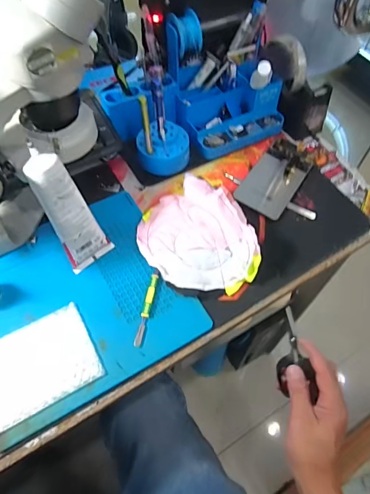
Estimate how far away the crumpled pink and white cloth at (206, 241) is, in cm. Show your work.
Edge pixels: (158, 199), (240, 288)
Real size ≈ 15.1 cm
Apparent size = √((240 - 158)² + (288 - 199)²) = 121 px
Focal length ≈ 380 px
Distance = focal length · real size / apparent size = 380 · 15.1 / 121 = 47.4 cm
